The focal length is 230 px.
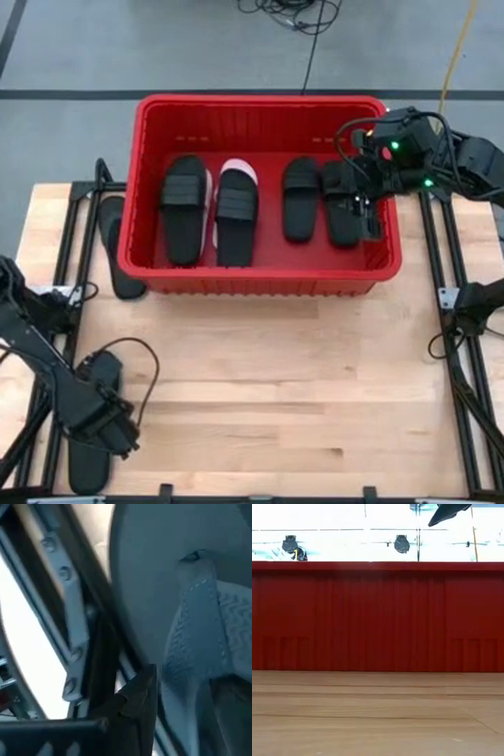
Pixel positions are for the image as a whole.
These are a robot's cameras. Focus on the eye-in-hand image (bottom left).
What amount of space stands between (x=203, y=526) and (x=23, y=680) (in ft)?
0.84

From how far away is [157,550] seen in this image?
0.410 feet

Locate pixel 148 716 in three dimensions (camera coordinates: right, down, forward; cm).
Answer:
(0.8, 2.9, 7.5)

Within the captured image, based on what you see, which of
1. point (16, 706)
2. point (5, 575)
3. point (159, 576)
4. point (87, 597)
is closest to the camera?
point (159, 576)

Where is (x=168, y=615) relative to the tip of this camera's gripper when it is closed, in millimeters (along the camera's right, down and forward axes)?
(-2, -29, 30)

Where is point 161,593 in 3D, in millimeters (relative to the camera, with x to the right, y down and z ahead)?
(21, -22, 133)

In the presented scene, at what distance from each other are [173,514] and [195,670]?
3.08 inches

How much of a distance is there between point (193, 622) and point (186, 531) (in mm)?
51

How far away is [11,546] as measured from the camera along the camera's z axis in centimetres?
18.1

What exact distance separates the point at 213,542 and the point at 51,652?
0.18m

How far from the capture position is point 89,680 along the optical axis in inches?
5.24

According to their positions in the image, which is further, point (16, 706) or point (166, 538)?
point (16, 706)

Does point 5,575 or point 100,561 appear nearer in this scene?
point 100,561

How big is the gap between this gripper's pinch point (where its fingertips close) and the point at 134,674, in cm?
6.0

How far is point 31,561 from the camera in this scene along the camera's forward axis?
0.18 metres

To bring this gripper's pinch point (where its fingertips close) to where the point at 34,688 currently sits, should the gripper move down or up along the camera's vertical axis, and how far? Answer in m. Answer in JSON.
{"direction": "down", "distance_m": 0.046}

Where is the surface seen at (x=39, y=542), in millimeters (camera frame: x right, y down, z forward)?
(-63, -64, 179)

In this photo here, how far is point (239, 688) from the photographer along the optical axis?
2.85 inches

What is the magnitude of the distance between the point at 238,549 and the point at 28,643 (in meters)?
0.21

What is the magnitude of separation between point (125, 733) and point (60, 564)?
12.8cm

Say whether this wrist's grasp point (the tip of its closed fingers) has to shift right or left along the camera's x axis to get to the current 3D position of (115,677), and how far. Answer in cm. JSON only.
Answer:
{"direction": "left", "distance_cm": 3.4}

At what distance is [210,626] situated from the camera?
0.09 metres

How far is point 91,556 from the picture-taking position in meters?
0.16

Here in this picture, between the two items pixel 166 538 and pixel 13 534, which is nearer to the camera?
pixel 166 538

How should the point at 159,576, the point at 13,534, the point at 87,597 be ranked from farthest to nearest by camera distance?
the point at 13,534
the point at 87,597
the point at 159,576

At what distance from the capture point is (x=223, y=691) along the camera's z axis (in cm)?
8.1

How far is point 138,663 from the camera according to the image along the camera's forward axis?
6.37 inches
